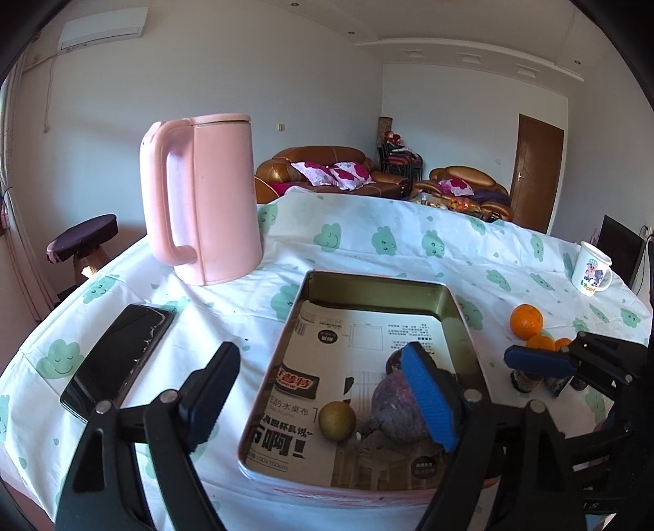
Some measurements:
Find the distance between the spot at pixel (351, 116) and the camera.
3.34 m.
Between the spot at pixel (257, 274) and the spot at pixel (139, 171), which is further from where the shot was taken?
The spot at pixel (139, 171).
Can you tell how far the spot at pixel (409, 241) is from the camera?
0.42 m.
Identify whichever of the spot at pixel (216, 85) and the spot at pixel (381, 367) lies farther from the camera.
The spot at pixel (216, 85).
